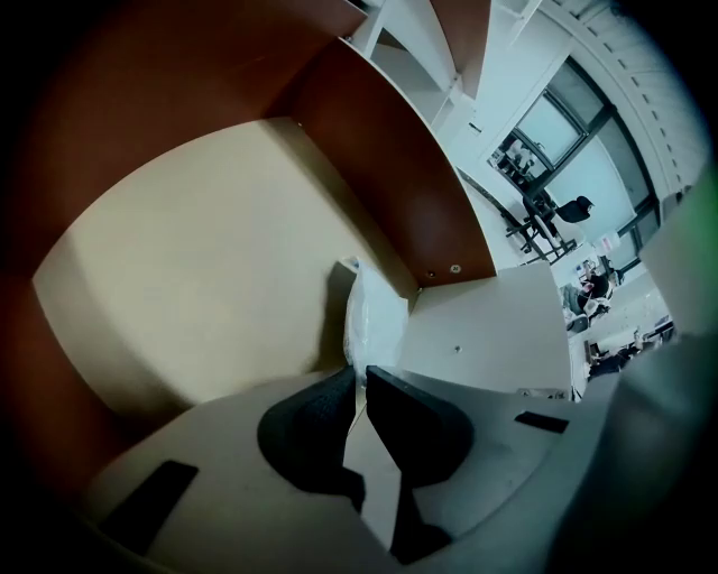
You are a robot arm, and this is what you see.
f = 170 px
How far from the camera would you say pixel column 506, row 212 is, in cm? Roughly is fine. approx. 204 centimetres
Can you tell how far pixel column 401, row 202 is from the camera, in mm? approx. 159 millimetres
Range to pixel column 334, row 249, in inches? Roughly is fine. approx. 6 inches
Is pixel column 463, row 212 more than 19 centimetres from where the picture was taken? no
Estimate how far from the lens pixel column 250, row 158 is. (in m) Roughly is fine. approx. 0.12 metres
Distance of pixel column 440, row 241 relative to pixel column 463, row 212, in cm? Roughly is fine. approx. 4 centimetres
